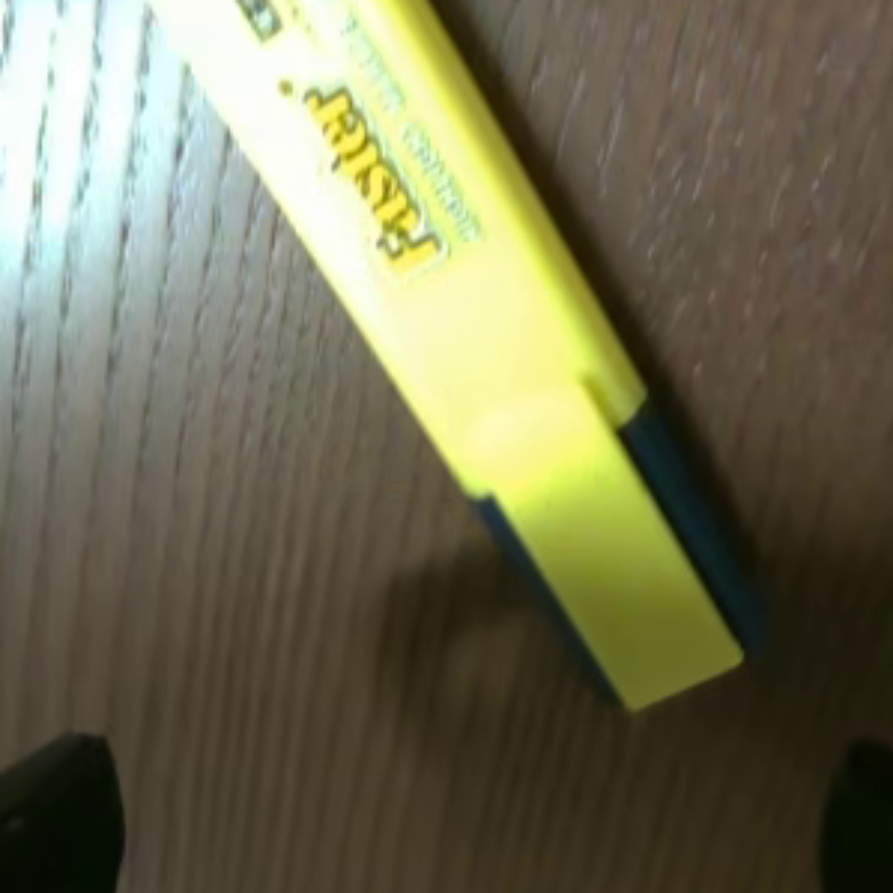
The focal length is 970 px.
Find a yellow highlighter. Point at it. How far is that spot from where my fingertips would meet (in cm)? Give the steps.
Where the fingertips would meet: pixel (451, 788), depth ≈ 9.5 cm
Yellow highlighter: pixel (312, 43), depth ≈ 9.9 cm
Forward = object depth − fingertip depth = 9.9 − 9.5 = 0.4 cm
Right of the fingertips ≈ -1.4 cm
Down from the fingertips ≈ -7.5 cm
Distance = √(forward² + right² + down²) = √(0.4² + (-1.4)² + (-7.5)²) = 7.6 cm
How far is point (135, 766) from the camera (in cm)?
14.8
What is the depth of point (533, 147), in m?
0.114
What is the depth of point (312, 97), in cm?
10.1
